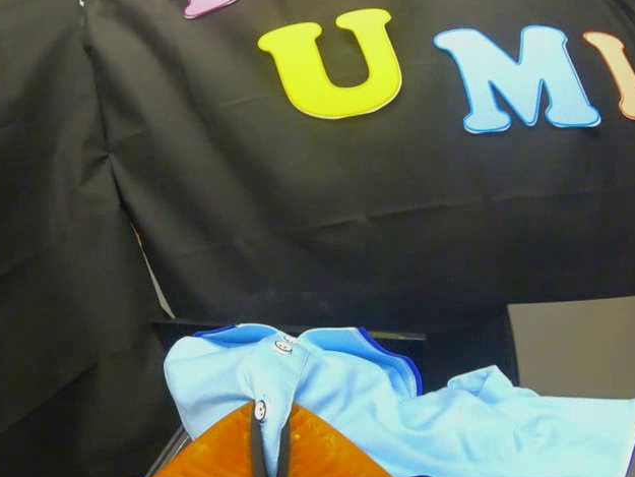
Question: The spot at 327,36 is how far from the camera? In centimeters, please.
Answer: 67.1 cm

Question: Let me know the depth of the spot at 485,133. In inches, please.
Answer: 26.9 in

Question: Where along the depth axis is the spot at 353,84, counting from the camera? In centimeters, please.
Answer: 71.8 cm

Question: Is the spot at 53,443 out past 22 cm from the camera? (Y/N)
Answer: Y

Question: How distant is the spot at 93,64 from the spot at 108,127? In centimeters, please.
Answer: 25.5 cm

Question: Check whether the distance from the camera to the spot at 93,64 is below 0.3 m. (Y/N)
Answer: N

